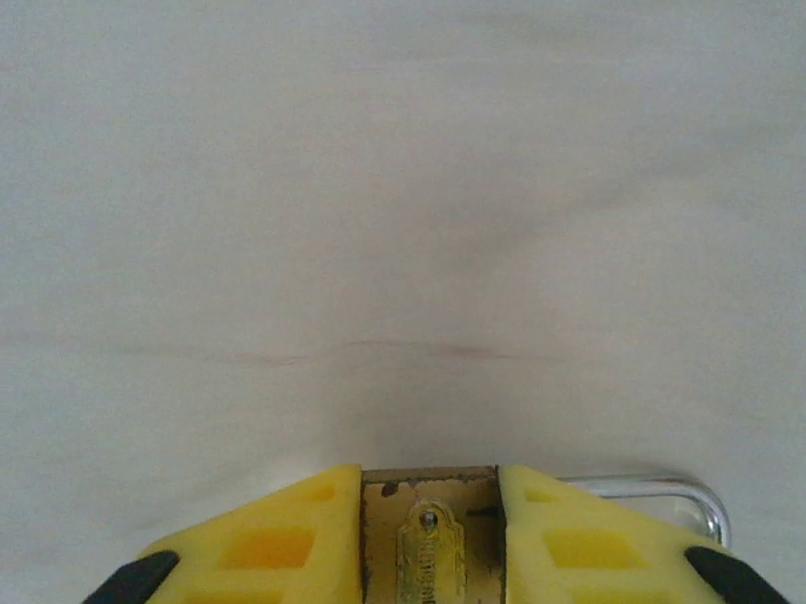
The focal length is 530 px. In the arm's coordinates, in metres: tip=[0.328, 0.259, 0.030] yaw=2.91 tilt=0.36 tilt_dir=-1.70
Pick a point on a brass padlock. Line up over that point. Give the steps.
Brass padlock: pixel (427, 550)
Spot straight below the gripper: (429, 495)
Gap right in the image ≈ 0.000 m
Gap up in the image ≈ -0.002 m
Image right, in the arm's axes = (cos(yaw), sin(yaw)) = (cos(2.91), sin(2.91)) = (-0.973, 0.230)
Image up, in the arm's axes = (-sin(yaw), cos(yaw)) = (-0.230, -0.973)
Move = gap right * image right + gap up * image up = 0.000 * (-0.973, 0.230) + (-0.002) * (-0.230, -0.973) = (0.000, 0.002) m
Target = tip + move = (0.328, 0.259) + (0.000, 0.002) = (0.328, 0.261) m
Length of the move = sqrt(0.000^2 + 0.002^2) = 0.002 m
Already lined up (within 0.02 m)? 0.002 < 0.02, so yes
